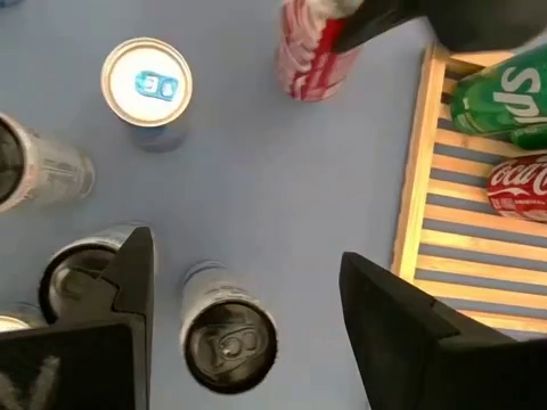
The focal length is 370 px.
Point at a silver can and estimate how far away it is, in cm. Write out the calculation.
Position in the image: (147, 73)
Edges: (103, 94), (190, 94)
Apparent size = 190 - 103 = 87 px
Real size ≈ 5.0 cm
Depth = focal length * real size / apparent size = 370 * 5.0 / 87 = 21.3 cm
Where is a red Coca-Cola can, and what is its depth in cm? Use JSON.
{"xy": [545, 187], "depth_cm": 31.5}
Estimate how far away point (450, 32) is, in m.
0.144
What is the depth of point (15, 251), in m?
0.325
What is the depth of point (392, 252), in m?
0.383
